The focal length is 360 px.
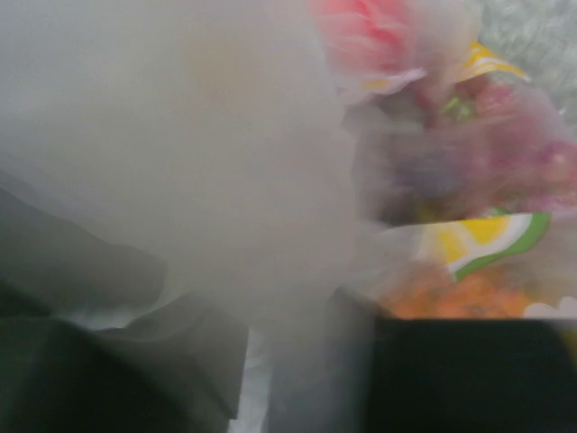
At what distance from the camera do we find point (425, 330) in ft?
0.110

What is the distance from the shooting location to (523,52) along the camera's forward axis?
203mm

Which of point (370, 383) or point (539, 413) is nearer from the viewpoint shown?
point (539, 413)

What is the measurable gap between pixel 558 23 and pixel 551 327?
23.3 centimetres

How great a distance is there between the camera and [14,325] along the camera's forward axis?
0.113 feet

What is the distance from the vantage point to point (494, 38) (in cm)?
20.7

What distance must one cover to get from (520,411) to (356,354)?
0.75 inches

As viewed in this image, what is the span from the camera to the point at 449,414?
29 mm

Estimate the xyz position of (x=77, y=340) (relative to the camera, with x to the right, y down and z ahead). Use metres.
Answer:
(-0.022, 0.013, 0.036)

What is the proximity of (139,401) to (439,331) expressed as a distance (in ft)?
0.140

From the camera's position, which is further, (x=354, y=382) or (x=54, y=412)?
(x=354, y=382)

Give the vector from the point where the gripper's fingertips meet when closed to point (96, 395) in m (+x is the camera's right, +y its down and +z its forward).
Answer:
(-0.017, 0.002, -0.109)

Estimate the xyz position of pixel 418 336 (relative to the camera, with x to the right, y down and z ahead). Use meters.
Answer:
(0.012, 0.011, 0.033)

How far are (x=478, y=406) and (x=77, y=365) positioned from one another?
0.126 feet

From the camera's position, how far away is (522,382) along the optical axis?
0.030 metres

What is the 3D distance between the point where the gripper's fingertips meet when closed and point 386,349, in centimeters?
11.0

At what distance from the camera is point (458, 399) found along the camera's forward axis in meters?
0.029

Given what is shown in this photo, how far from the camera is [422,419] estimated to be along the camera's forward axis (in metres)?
0.031

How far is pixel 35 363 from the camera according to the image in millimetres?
32

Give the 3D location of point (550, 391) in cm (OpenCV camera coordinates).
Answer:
(2.2, 1.5, 3.0)

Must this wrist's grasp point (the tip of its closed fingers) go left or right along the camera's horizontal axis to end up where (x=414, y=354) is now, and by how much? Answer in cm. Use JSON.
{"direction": "right", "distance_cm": 1.6}
